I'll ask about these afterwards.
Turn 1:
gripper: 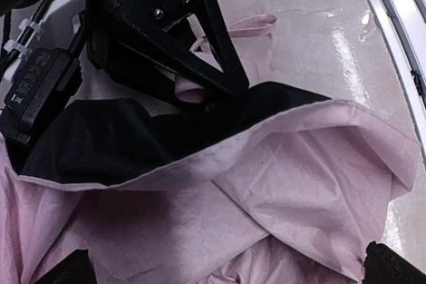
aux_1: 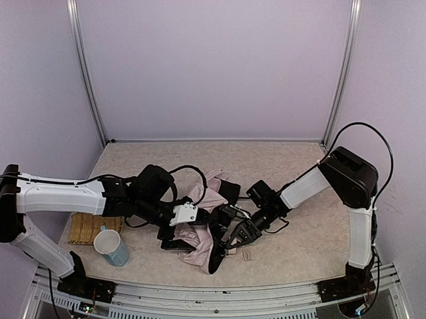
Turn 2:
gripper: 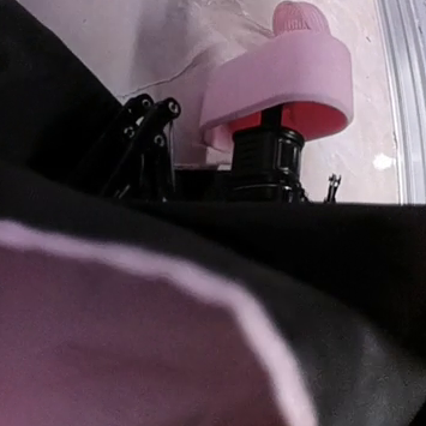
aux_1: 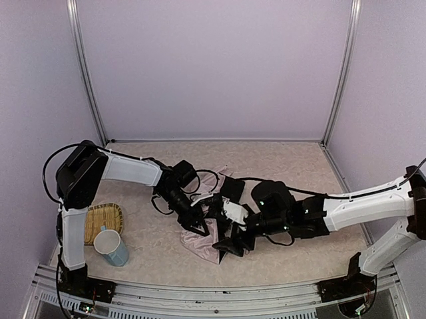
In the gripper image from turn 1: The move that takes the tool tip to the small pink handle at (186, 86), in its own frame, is 2.2 centimetres to the left, 2.0 centimetres up and 10.5 centimetres forward.
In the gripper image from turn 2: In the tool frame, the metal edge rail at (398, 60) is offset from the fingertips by 15.5 centimetres to the right, 3.9 centimetres up and 20.9 centimetres forward.
